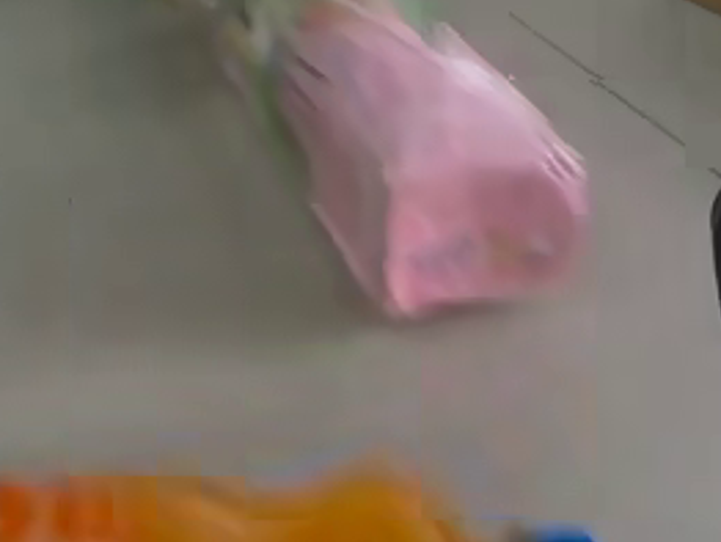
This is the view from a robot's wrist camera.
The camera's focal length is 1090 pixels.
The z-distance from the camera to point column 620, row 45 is 45cm.
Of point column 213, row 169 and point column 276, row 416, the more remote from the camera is point column 213, row 169.
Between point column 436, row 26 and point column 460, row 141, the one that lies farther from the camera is point column 436, row 26.
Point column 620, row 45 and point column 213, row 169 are 18cm apart.
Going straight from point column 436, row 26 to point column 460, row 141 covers 6cm.
